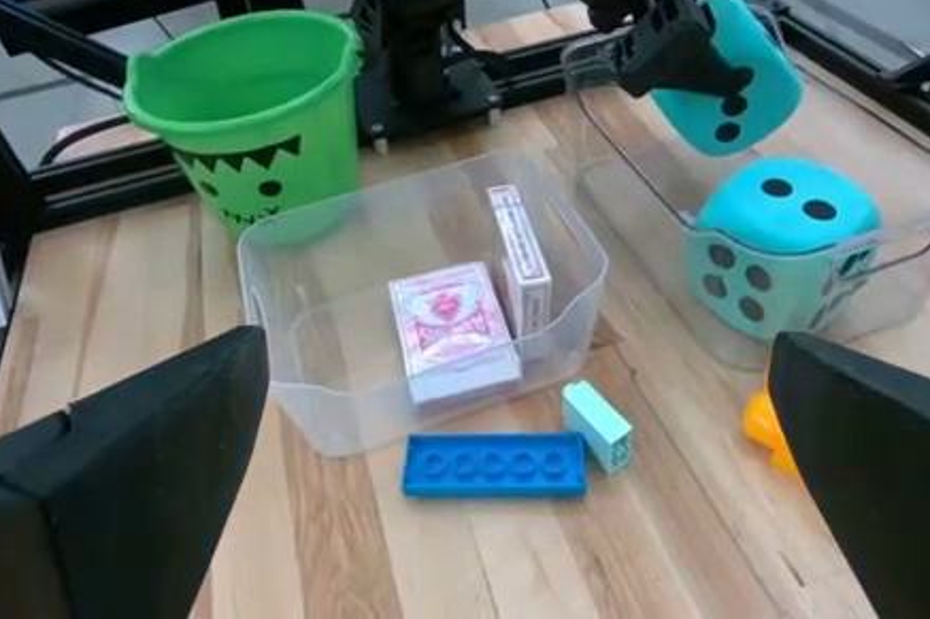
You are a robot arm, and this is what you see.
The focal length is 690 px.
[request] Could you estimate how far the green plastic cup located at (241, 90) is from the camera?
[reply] 566 mm
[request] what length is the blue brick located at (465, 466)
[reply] 97 mm
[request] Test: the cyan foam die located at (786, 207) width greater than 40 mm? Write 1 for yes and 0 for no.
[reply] 1
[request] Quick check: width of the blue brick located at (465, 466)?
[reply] 33 mm
